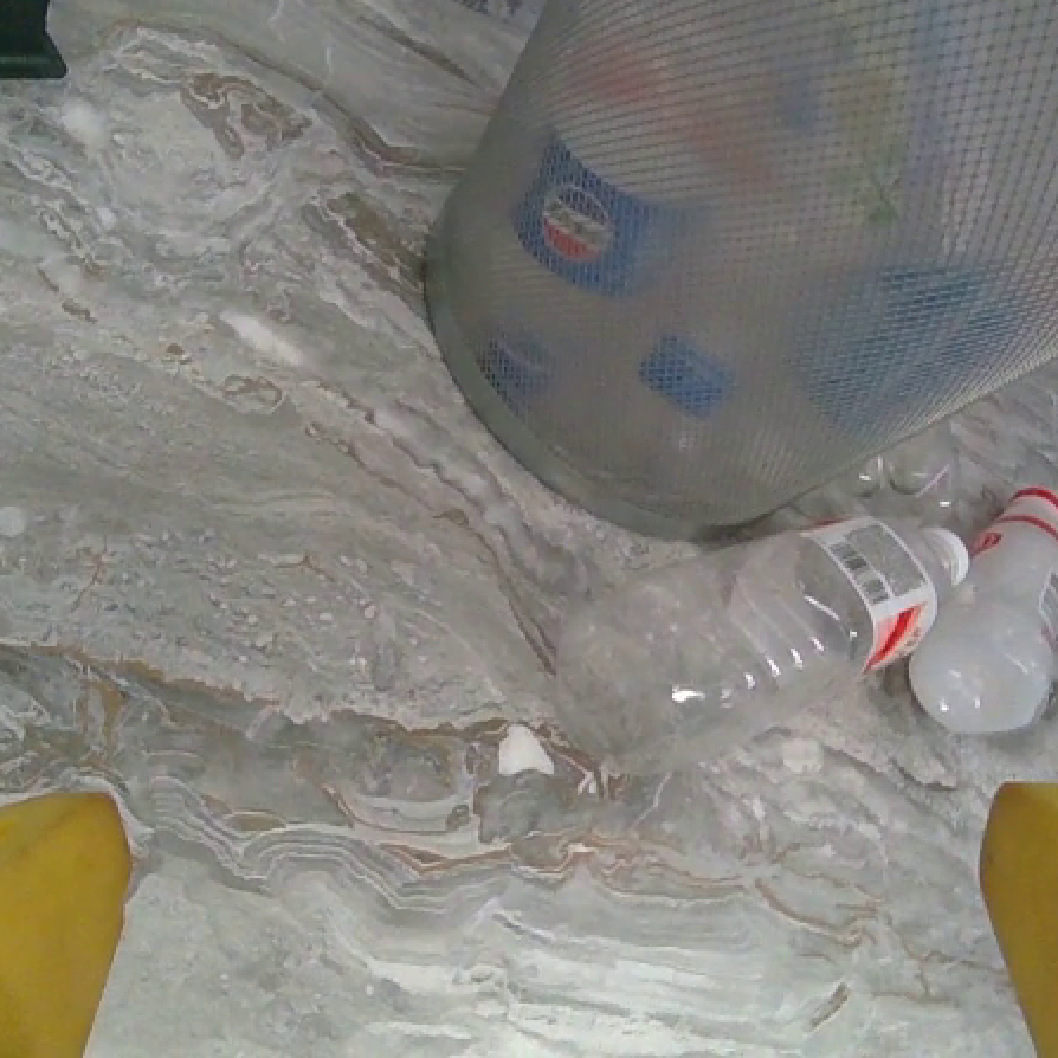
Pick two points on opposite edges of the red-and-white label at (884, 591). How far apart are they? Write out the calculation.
True span ~ 5.7 cm
Edge pixels: (852, 520), (910, 649)
Apparent span = sqrt((910 - 852)**2 + (649 - 520)**2) = 141 px
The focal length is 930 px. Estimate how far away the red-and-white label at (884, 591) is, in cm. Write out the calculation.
Depth = focal length * true span / apparent span = 930 * 5.7 / 141 = 37.6 cm
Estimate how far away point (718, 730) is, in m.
0.306
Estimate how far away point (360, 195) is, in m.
0.410
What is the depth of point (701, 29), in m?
0.258
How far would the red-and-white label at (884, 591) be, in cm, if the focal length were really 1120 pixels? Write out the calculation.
Depth = focal length * true span / apparent span = 1120 * 5.7 / 141 = 45.3 cm
